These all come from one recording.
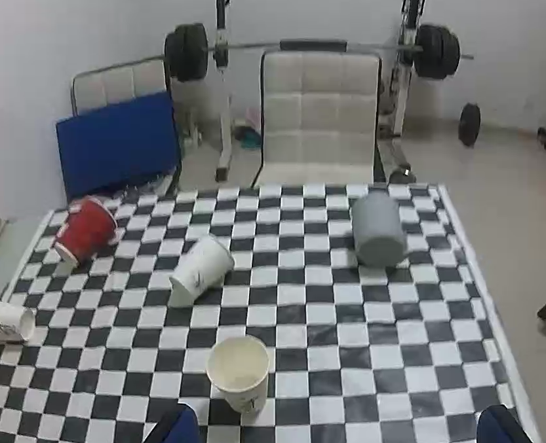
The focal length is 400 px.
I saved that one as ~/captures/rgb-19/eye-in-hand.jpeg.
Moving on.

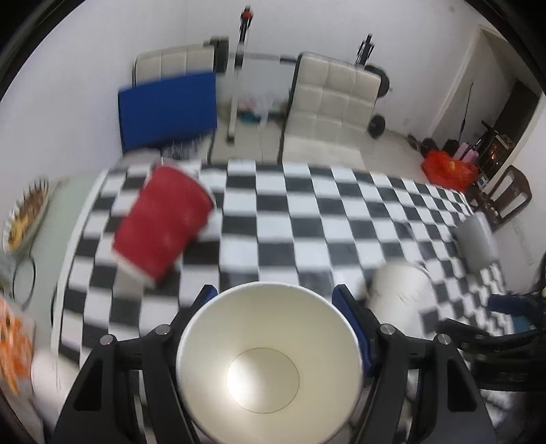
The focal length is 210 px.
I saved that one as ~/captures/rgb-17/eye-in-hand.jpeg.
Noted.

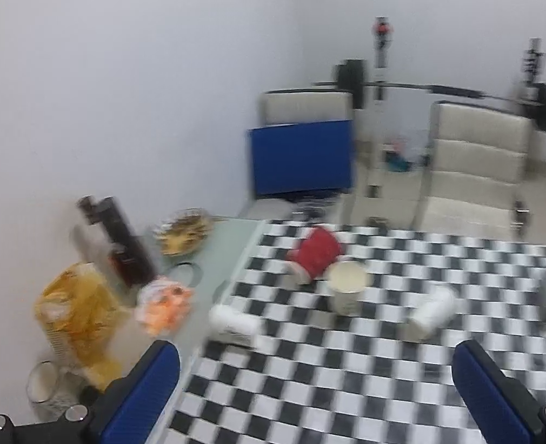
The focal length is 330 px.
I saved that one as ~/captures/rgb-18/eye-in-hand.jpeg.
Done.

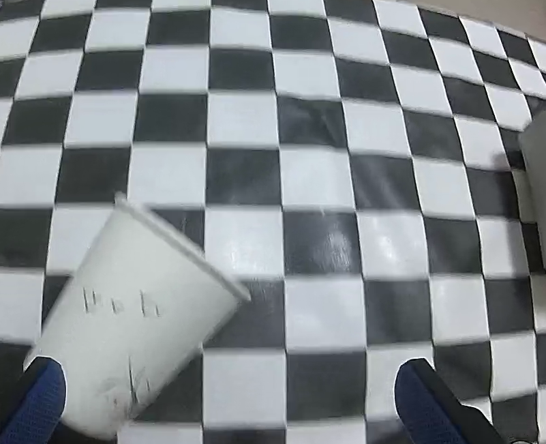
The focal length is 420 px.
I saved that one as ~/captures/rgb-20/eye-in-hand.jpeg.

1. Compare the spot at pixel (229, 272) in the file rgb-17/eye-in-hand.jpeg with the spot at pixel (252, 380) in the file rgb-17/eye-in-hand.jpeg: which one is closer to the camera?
the spot at pixel (252, 380) in the file rgb-17/eye-in-hand.jpeg
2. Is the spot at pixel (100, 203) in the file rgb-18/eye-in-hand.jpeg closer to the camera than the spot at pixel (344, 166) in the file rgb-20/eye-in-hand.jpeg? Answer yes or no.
no
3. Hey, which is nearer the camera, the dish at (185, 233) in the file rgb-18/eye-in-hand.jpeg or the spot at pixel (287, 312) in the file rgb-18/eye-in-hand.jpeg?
the spot at pixel (287, 312) in the file rgb-18/eye-in-hand.jpeg
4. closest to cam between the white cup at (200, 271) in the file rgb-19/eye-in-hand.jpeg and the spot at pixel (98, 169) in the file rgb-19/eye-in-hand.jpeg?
the white cup at (200, 271) in the file rgb-19/eye-in-hand.jpeg
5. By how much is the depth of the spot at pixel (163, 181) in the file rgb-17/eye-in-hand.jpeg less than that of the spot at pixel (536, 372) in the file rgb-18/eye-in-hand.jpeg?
0.19 m
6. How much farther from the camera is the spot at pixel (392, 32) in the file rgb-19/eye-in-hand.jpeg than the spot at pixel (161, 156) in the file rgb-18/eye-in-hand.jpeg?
1.33 m
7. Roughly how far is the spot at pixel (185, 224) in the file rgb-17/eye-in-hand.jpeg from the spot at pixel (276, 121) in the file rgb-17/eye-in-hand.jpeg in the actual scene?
roughly 1.97 m
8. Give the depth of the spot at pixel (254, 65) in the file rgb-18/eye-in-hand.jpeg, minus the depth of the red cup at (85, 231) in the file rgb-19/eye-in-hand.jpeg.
0.65 m
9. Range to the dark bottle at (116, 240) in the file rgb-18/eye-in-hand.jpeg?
roughly 0.62 m
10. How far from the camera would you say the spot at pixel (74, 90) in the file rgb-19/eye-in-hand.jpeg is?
roughly 1.42 m
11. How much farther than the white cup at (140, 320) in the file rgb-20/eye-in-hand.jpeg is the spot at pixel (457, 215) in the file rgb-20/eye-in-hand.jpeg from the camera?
roughly 0.11 m
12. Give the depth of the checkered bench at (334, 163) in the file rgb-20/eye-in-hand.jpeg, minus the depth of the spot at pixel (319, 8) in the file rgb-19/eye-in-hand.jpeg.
-1.89 m
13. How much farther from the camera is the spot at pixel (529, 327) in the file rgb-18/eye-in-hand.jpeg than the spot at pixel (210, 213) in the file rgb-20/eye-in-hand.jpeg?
0.26 m
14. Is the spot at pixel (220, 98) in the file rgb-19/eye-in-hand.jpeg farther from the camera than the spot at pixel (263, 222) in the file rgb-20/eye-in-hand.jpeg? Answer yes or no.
yes
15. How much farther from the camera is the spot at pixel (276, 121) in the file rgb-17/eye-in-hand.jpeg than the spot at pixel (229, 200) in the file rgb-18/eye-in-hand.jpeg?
0.56 m
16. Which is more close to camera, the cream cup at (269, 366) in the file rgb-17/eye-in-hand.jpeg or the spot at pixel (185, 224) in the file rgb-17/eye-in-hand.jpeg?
the cream cup at (269, 366) in the file rgb-17/eye-in-hand.jpeg
